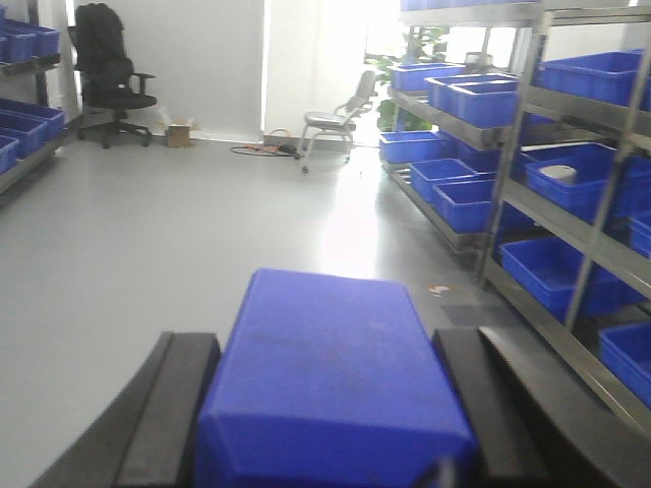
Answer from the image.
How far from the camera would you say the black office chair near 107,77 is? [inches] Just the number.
162.4

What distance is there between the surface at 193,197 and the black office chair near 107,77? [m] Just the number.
1.608

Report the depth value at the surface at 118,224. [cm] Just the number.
276.8

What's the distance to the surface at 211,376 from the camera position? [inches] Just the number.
3.6

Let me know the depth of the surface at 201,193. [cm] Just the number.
338.8

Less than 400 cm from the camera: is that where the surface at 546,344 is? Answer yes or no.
yes

